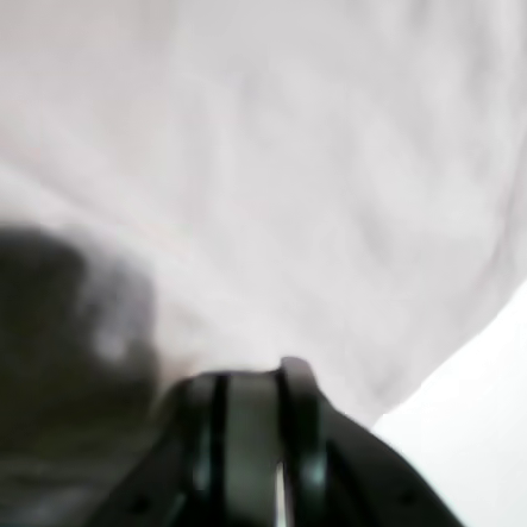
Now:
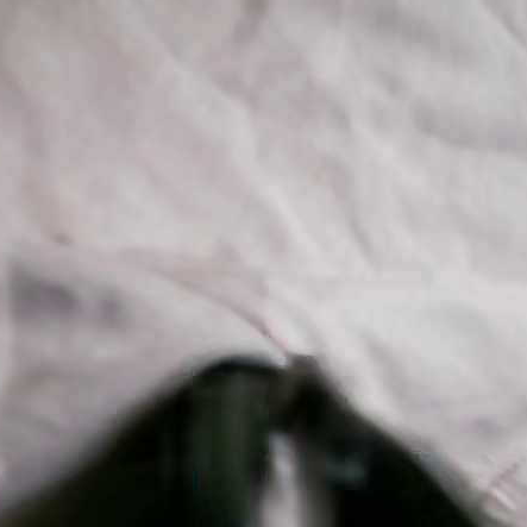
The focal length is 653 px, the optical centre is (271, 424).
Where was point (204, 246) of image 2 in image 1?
out of view
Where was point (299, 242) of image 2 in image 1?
out of view
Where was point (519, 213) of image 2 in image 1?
out of view
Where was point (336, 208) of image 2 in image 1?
out of view
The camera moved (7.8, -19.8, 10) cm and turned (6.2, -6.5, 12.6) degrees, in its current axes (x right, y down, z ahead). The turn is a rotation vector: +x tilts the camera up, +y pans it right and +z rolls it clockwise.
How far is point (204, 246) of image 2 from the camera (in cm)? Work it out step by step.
In image 1: out of view, so can't triangulate
Estimated depth ≈ 12.3 cm
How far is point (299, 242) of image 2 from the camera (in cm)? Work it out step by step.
In image 1: out of view, so can't triangulate
Estimated depth ≈ 13.2 cm
